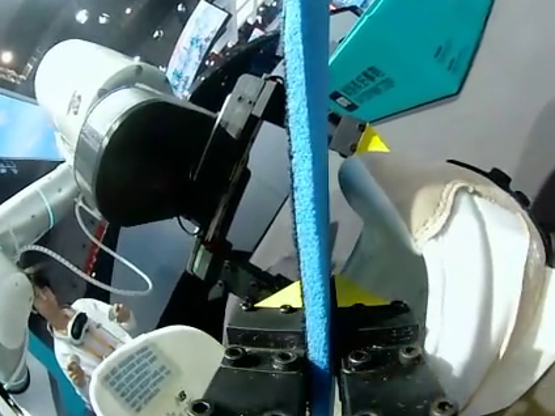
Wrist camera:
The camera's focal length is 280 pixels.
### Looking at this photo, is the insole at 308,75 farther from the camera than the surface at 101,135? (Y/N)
N

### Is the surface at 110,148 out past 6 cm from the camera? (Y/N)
Y

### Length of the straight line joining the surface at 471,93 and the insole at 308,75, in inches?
approximately 11.0 in

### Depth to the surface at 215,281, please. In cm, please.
approximately 19.3 cm

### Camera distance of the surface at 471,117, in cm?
approximately 21.3 cm

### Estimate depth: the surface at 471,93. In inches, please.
approximately 9.0 in

